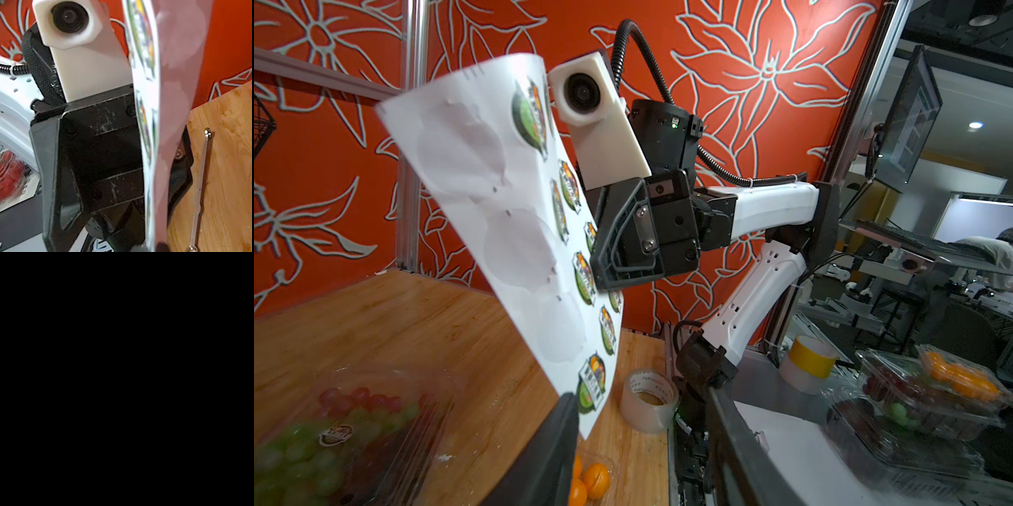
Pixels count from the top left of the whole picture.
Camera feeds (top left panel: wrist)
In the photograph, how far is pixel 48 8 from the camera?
0.180 metres

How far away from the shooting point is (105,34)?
0.622ft

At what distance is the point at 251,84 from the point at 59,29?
1.647 ft

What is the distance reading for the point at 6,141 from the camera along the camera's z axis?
0.479 m

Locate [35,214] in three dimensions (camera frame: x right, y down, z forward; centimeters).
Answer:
(-19.5, 17.4, 78.1)

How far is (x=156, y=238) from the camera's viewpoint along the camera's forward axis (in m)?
0.090

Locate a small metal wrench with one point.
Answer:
(199, 190)

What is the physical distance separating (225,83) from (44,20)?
0.662m

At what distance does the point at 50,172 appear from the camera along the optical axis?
0.563ft

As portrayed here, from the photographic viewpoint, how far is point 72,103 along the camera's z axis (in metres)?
0.200

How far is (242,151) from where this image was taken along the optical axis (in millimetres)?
579

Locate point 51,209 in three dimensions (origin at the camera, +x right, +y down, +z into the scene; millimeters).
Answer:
(-33, 34, 160)

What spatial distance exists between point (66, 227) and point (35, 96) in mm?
271

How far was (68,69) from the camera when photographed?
199mm
